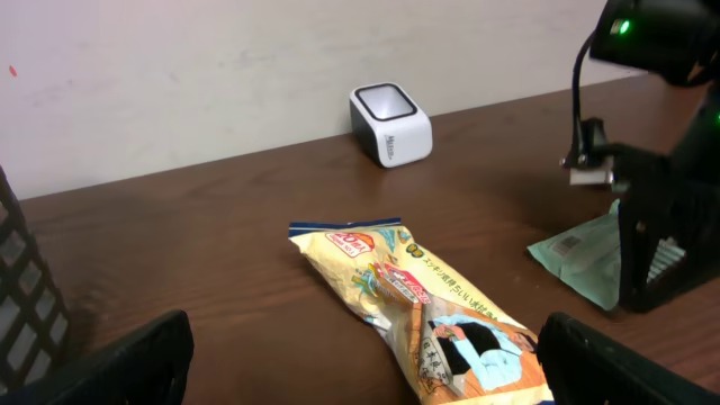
depth of the spot at (x=452, y=306) = 23.2 cm
distance camera to the spot at (x=513, y=295) = 31.4 cm
the spot at (x=336, y=98) camera depth = 60.2 cm
